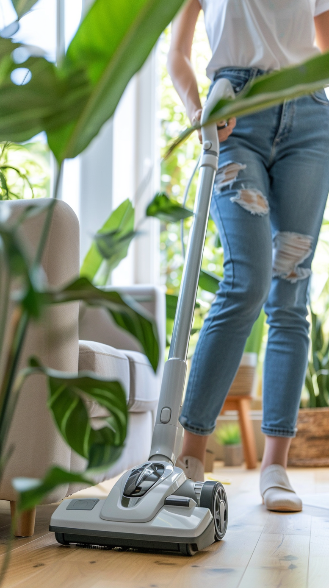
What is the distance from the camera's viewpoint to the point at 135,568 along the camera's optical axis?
876 mm

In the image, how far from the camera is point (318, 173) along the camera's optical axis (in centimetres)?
142

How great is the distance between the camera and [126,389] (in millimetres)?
1448

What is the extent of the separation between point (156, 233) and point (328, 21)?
77.6 inches

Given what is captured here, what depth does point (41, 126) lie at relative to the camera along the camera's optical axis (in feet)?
1.40

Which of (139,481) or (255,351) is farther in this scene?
(255,351)

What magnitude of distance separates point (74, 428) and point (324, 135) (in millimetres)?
1162

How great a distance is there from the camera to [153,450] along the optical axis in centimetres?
103

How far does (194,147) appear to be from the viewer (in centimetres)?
326

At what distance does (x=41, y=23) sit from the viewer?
2425mm

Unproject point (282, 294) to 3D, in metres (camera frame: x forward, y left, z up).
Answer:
(1.43, -0.29, 0.00)

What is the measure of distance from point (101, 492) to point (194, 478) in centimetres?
53

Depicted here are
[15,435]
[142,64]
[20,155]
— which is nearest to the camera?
[142,64]

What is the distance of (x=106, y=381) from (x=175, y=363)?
0.64 m

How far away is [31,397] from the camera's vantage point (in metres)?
1.04

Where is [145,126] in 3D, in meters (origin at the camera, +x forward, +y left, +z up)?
(3.38, 0.11, 0.99)

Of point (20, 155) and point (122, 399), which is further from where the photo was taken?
point (20, 155)

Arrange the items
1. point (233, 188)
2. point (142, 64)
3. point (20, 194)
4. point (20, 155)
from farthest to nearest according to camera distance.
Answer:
point (20, 155)
point (20, 194)
point (233, 188)
point (142, 64)

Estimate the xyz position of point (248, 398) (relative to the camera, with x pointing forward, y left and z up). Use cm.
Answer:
(242, -35, -44)

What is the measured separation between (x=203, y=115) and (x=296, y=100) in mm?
489

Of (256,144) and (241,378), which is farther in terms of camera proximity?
(241,378)

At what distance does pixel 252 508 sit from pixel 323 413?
1.13m

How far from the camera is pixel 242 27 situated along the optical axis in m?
1.40
